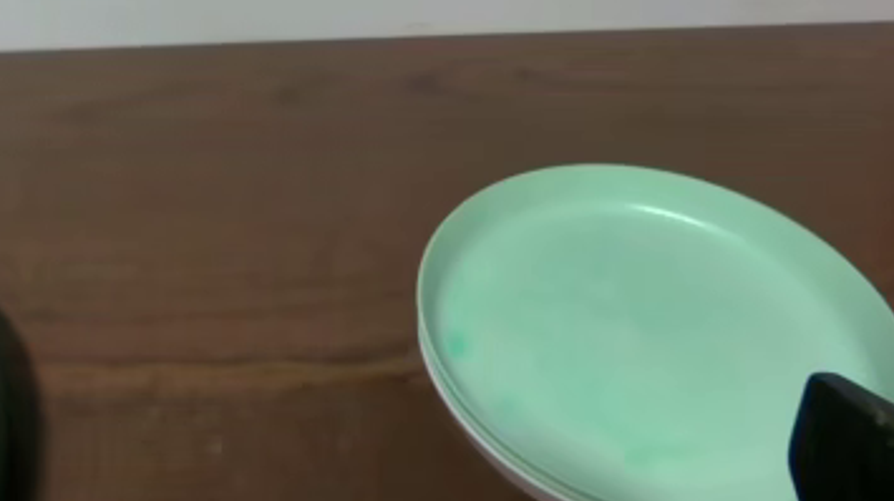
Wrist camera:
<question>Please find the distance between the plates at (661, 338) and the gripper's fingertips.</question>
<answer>Approx. 271 mm</answer>
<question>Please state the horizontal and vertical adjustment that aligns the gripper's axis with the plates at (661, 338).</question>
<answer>116 mm to the right / 139 mm down</answer>
